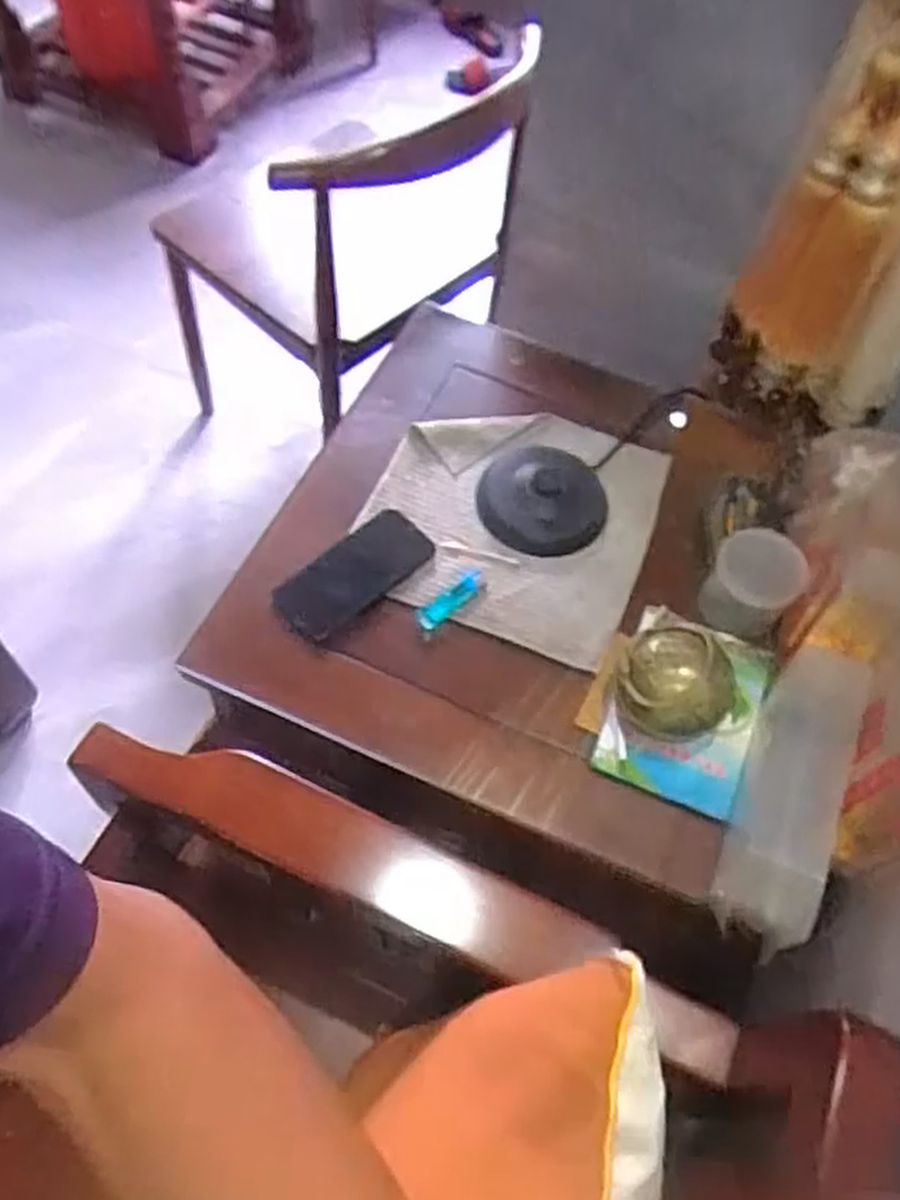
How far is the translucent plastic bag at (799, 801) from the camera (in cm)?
74.6
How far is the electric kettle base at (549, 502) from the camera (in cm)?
94.8
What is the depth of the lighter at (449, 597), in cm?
89.3
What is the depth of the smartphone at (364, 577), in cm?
91.8
